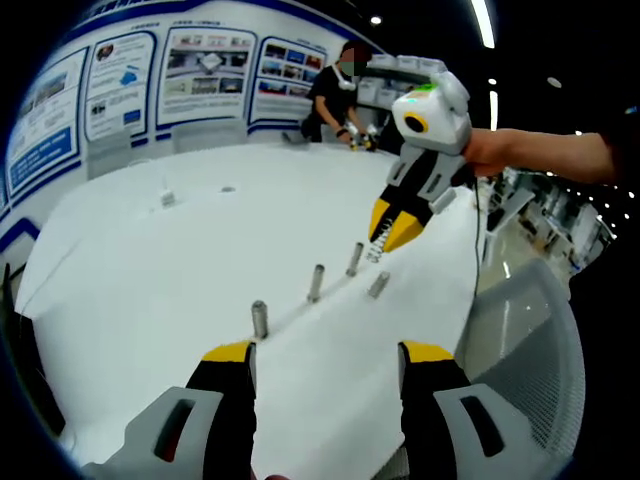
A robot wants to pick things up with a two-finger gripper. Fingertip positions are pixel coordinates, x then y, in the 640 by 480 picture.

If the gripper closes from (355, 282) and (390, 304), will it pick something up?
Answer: No

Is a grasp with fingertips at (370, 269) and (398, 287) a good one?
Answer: Yes

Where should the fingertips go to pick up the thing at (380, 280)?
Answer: [[372, 274], [393, 285]]

